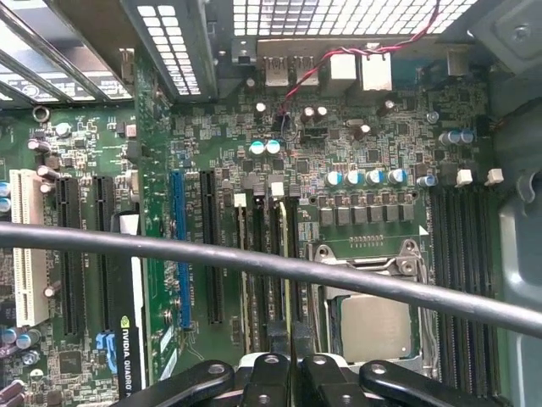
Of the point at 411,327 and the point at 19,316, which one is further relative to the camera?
the point at 411,327

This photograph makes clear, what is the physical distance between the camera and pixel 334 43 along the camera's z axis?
180 mm

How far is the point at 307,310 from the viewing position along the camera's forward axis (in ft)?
0.68

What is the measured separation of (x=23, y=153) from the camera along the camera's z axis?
0.20 m

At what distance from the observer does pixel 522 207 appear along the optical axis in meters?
0.21

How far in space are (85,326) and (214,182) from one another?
114 millimetres

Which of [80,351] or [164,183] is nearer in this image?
[164,183]

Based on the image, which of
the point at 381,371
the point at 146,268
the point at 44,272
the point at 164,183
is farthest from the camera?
the point at 44,272

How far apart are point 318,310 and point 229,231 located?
2.89 inches

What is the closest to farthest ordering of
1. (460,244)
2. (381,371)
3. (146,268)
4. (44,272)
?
(381,371) < (146,268) < (44,272) < (460,244)

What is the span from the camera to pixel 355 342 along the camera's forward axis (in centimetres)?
20.2

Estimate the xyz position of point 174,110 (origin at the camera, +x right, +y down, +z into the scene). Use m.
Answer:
(-0.058, -0.059, 0.204)

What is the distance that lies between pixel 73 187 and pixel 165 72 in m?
0.09

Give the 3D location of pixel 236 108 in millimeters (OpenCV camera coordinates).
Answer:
(-20, -62, 207)

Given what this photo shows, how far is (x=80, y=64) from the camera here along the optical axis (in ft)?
0.67

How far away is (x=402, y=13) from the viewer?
0.523 feet

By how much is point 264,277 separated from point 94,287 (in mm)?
101

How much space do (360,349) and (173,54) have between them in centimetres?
18.9

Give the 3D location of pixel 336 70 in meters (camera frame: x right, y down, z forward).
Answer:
(0.037, -0.075, 0.184)

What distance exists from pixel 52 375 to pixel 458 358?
0.814 feet

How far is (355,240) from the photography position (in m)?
0.21

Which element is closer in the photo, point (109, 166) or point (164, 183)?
point (164, 183)

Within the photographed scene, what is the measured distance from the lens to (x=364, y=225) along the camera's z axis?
211 millimetres
